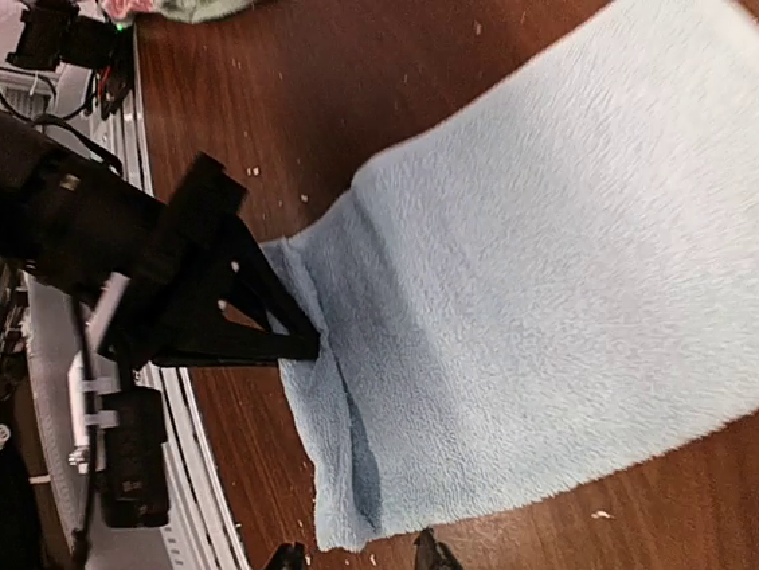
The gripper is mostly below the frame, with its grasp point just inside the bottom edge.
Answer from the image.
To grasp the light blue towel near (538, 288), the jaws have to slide right.
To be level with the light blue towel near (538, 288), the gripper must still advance 10 centimetres.
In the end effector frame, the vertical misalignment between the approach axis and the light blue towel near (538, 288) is 3 centimetres up.
